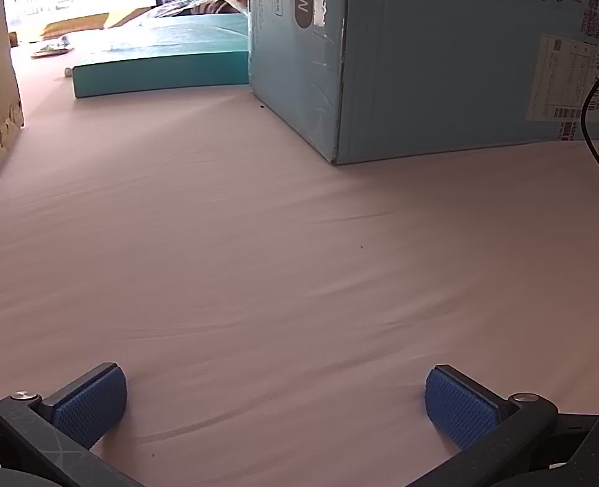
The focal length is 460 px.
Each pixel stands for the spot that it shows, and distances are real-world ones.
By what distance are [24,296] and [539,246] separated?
0.260 m

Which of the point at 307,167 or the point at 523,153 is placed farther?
the point at 523,153

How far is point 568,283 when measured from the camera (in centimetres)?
20.2

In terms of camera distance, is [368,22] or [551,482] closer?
[551,482]

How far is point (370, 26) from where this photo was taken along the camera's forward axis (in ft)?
0.800

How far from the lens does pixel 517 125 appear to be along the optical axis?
333 millimetres

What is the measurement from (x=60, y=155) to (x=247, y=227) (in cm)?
17.5

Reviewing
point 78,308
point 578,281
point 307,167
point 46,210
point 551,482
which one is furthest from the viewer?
point 307,167

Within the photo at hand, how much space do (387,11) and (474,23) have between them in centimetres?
7.1

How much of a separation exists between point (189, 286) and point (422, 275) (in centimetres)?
10.3

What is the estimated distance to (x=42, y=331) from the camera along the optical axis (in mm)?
166

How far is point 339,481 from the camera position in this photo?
12.3 centimetres

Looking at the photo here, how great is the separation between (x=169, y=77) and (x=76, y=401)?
388mm

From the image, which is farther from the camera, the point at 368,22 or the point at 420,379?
the point at 368,22

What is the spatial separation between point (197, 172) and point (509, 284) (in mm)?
191

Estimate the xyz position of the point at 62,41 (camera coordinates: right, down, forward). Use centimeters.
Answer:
(-40.4, -35.4, 67.0)

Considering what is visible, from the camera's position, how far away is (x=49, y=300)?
0.594 ft

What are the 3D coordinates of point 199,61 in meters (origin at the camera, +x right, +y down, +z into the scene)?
(-0.095, -0.178, 0.419)

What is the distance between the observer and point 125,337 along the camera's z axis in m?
0.167

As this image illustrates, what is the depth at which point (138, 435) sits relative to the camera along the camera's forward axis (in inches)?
5.21

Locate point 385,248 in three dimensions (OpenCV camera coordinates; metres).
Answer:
(0.041, 0.002, 0.221)

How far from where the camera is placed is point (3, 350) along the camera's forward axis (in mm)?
155

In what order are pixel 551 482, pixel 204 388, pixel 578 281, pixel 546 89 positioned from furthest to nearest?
pixel 546 89, pixel 578 281, pixel 204 388, pixel 551 482
